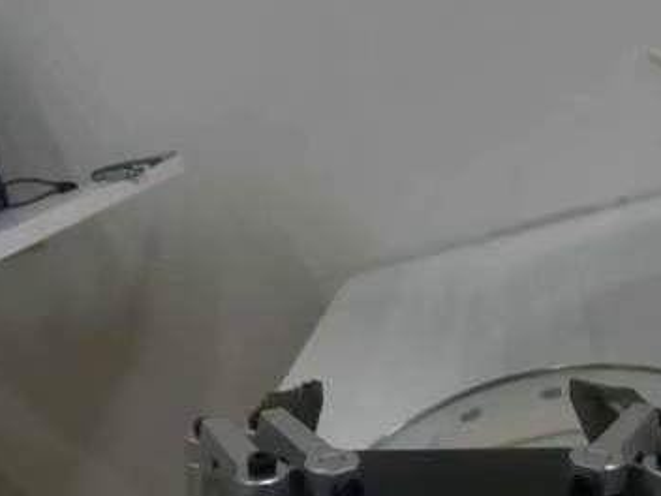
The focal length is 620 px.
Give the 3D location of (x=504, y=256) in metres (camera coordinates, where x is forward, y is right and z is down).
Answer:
(0.647, 0.187, 0.009)

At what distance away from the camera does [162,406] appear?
3.199 ft

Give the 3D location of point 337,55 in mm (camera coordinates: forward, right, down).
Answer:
(709, 10, -218)

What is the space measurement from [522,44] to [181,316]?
1.908ft

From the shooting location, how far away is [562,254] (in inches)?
23.47

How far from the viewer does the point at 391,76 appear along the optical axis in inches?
27.46

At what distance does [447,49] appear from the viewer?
66.8 cm

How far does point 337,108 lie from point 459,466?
610mm

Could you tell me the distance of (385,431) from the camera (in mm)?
432

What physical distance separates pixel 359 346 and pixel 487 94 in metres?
0.31

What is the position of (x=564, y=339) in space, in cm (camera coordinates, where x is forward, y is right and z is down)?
(45.0, 17.7, 6.9)

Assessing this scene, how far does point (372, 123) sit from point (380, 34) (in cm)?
9.8

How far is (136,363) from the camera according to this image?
962 millimetres

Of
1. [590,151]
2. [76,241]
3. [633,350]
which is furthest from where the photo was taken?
[76,241]

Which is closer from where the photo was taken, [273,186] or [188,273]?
[273,186]

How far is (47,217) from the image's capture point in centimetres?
51.6

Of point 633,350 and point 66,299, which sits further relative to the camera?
point 66,299

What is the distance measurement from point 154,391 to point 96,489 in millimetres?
253

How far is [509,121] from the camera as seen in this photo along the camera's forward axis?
672mm

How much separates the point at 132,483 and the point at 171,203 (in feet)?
1.65

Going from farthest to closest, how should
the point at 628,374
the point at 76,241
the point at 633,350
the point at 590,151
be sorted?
the point at 76,241 → the point at 590,151 → the point at 633,350 → the point at 628,374

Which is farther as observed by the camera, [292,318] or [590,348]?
[292,318]

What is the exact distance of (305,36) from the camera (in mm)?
714
